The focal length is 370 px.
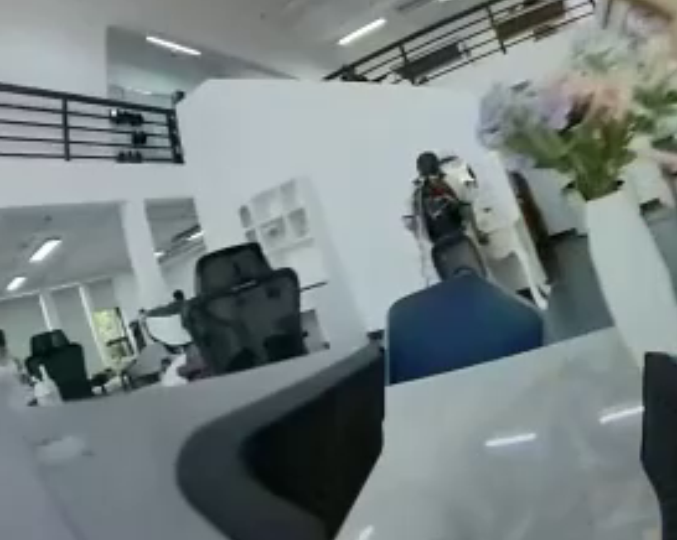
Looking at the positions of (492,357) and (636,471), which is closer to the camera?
(636,471)

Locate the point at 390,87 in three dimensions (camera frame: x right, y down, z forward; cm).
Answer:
(41.7, -178.2, 347.4)

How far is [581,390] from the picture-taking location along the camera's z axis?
0.381 meters

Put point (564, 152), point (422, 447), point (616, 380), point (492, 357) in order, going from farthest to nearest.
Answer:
point (492, 357)
point (422, 447)
point (616, 380)
point (564, 152)

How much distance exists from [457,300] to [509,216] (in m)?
2.372

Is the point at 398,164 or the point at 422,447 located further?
the point at 398,164

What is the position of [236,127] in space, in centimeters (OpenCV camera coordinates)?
(-131.0, -164.1, 462.5)

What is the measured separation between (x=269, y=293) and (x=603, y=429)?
1.529 m

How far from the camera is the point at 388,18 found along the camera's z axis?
723.8 cm

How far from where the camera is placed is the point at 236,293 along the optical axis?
5.449 feet

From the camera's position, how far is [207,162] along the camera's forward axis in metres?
5.003

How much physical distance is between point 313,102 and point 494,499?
4.186m

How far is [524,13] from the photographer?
12.351ft

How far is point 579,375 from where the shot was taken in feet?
1.351

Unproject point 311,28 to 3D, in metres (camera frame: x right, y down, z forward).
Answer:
(-0.994, -5.258, 7.736)

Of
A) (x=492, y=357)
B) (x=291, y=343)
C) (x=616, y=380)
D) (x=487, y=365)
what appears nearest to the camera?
(x=616, y=380)

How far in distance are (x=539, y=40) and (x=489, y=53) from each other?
2.284ft

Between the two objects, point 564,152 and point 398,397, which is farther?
point 398,397

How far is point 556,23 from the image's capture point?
3606 millimetres

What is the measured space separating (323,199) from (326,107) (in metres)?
0.972

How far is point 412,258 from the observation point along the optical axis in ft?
12.314

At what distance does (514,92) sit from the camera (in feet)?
0.997

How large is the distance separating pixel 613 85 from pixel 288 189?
4100 mm
